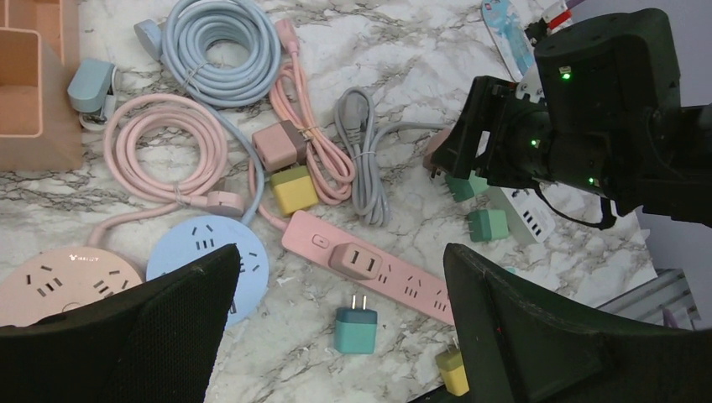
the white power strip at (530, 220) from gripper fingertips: 42 centimeters.
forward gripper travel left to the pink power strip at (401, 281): 12 centimeters.
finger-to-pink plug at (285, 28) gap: 35 centimeters.
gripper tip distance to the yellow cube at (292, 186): 25 centimeters.
